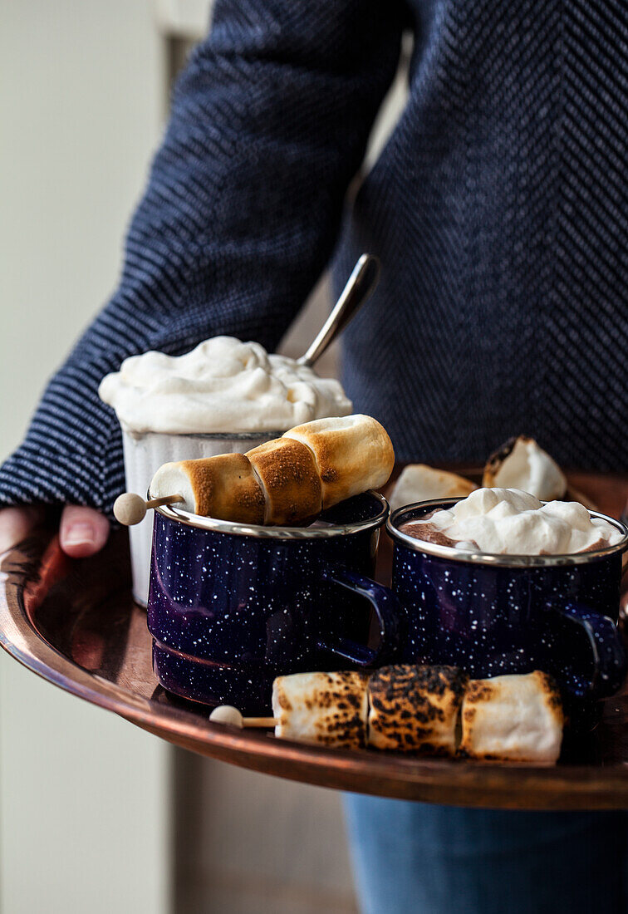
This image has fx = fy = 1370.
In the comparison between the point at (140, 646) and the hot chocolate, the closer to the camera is the hot chocolate.
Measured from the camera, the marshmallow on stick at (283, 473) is 19.7 inches away.
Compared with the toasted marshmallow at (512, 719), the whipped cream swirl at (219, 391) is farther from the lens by 4.5 inches.
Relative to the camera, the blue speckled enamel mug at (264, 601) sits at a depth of 19.3 inches.
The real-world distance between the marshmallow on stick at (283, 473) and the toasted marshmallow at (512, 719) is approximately 4.8 inches.
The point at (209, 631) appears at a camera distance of 19.6 inches.
